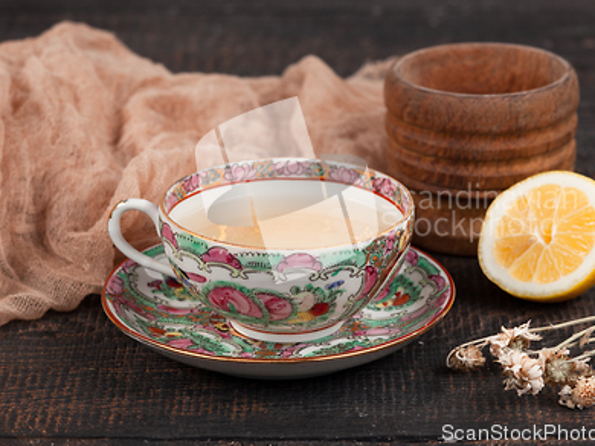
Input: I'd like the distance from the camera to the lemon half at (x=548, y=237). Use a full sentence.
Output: The range from the camera to the lemon half at (x=548, y=237) is 53.3 centimetres.
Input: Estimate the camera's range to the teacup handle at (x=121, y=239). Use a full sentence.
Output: The range from the camera to the teacup handle at (x=121, y=239) is 49.8 centimetres.
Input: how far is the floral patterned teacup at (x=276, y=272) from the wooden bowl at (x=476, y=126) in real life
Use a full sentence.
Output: The estimated distance from the floral patterned teacup at (x=276, y=272) to the wooden bowl at (x=476, y=126) is 15.0 centimetres.
